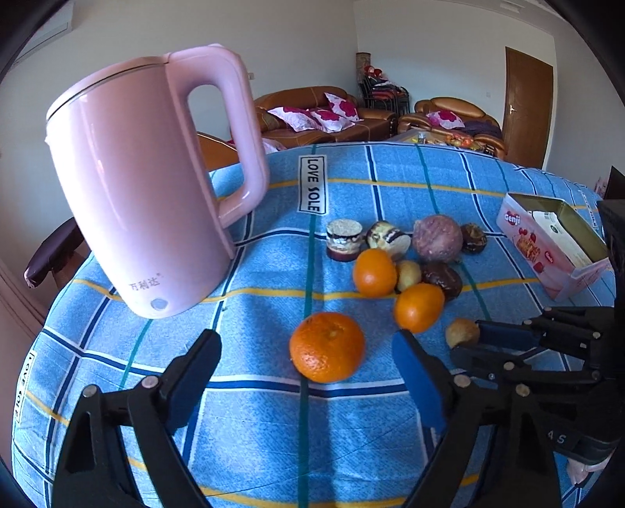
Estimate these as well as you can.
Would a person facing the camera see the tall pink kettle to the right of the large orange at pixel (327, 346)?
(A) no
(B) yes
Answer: (B) yes
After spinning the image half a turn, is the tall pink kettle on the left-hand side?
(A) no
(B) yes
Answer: (A) no
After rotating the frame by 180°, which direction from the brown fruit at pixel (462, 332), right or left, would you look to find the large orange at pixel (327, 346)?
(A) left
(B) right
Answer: (B) right
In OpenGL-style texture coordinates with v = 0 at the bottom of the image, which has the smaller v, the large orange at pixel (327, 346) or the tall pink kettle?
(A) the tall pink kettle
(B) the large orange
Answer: (B) the large orange
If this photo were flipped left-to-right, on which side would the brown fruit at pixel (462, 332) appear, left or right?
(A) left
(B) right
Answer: (A) left
